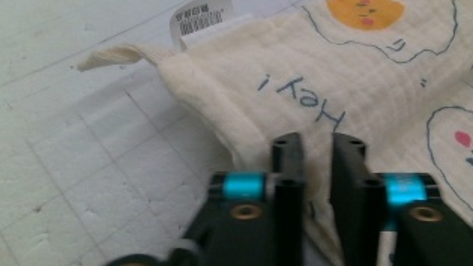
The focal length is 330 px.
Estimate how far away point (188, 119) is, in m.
0.135
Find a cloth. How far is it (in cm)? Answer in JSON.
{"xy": [439, 63], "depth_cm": 15.0}
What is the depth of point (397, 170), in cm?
12.4
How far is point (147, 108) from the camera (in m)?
0.134
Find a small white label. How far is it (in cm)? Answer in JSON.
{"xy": [207, 11], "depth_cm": 15.1}
